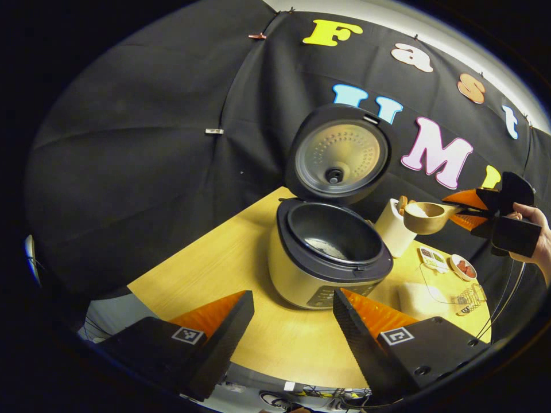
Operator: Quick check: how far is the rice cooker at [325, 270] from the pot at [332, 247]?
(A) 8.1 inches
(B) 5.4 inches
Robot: (A) 8.1 inches
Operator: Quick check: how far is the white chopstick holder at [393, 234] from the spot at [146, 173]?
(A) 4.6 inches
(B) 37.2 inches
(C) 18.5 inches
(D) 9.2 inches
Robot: (B) 37.2 inches
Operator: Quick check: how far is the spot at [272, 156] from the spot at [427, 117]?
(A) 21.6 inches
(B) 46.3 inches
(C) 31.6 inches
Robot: (C) 31.6 inches
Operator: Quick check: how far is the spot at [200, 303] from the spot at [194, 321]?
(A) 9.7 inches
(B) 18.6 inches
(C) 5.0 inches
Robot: (A) 9.7 inches
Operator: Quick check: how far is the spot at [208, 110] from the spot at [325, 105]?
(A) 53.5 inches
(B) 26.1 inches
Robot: (B) 26.1 inches
